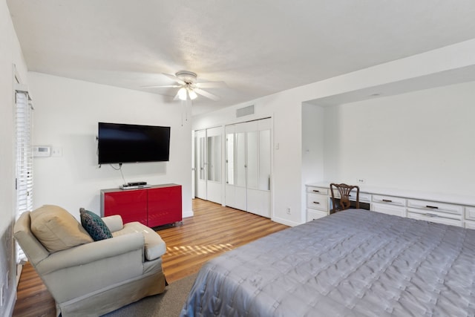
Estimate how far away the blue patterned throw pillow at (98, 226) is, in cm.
206.7
